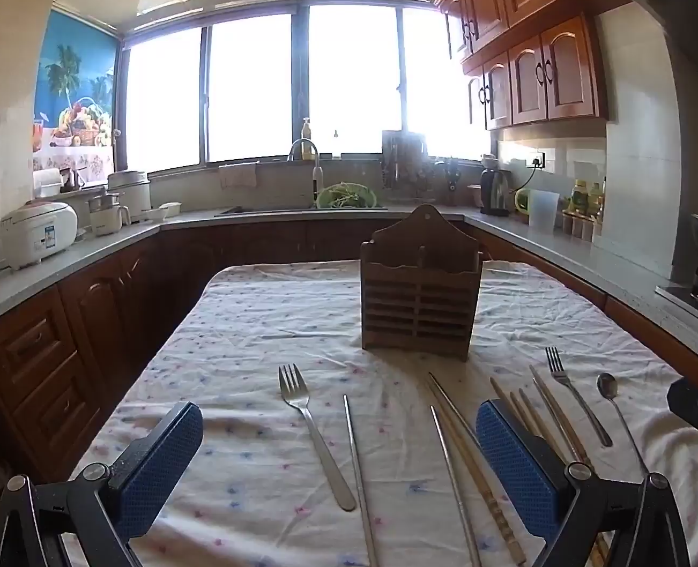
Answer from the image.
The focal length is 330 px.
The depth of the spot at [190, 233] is 139.0 centimetres.
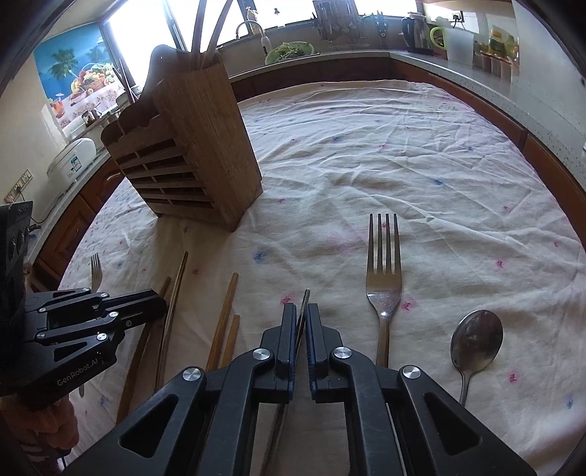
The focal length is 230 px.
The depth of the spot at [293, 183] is 21.2 centimetres.
